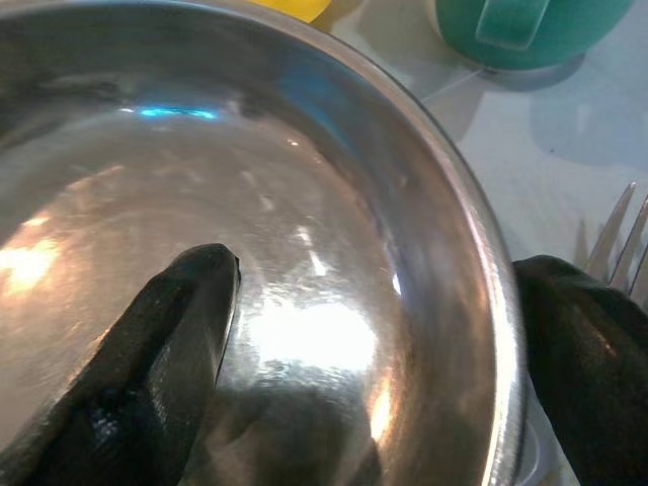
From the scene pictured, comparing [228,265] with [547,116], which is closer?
[228,265]

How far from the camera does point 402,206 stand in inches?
3.95

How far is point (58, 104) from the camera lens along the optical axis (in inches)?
4.71

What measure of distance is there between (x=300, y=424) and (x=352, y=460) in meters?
0.01

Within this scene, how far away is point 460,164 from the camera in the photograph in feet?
0.28

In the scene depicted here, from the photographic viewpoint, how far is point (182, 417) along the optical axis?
72 millimetres

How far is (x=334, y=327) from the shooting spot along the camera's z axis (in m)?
0.11

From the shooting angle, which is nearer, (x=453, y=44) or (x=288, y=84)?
(x=288, y=84)

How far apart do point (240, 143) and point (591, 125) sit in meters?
0.12

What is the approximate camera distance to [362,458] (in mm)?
91

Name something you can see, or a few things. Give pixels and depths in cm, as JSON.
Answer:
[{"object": "fork", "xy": [608, 238], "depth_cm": 12.2}]

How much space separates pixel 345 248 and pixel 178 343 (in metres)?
0.06

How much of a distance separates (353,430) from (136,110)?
0.358 ft

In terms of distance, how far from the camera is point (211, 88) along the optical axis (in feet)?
0.39

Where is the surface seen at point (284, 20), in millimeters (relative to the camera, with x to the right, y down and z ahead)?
(-10, -54, 101)

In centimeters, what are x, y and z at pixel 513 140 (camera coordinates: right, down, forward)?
(6.5, -3.4, 14.2)

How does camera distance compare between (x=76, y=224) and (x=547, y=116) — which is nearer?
(x=76, y=224)

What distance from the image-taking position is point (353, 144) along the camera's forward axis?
108mm
